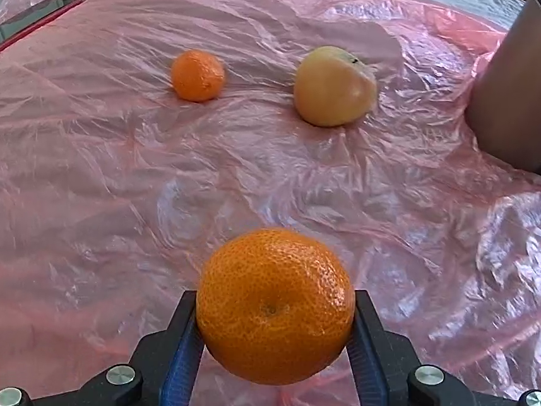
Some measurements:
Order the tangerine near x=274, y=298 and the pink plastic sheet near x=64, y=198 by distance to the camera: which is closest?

the tangerine

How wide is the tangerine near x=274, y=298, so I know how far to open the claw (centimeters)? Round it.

4 centimeters

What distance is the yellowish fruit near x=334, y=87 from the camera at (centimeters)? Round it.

29 centimeters

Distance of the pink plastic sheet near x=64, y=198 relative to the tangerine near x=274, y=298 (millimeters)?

189 millimeters

